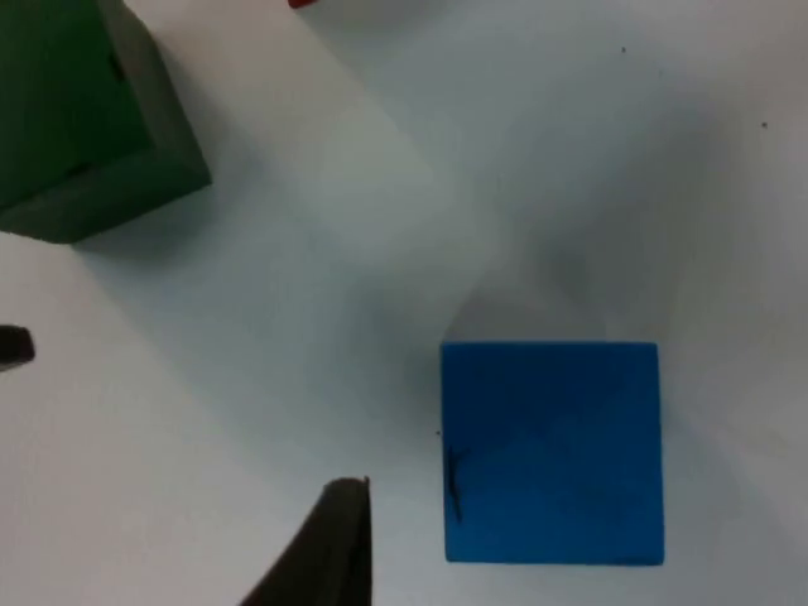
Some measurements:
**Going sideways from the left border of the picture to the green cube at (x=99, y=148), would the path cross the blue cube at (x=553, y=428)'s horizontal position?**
no

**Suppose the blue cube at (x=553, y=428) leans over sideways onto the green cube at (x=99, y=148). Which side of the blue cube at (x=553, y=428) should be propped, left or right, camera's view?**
left

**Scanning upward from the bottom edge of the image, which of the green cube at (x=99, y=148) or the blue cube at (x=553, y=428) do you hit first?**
the blue cube

